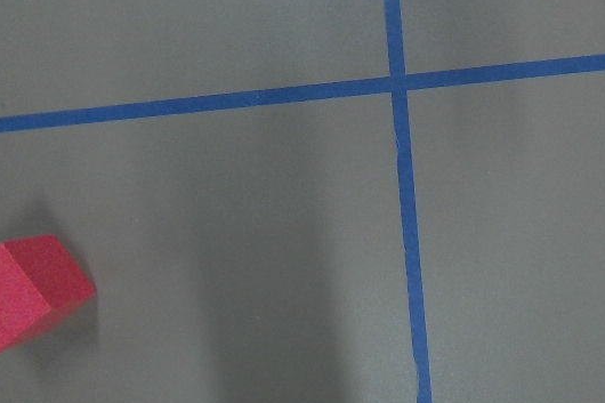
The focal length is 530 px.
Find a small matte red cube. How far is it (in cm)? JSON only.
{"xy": [43, 284], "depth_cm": 31.8}
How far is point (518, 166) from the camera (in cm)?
34.0
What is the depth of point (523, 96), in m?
0.34
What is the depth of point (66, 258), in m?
0.35
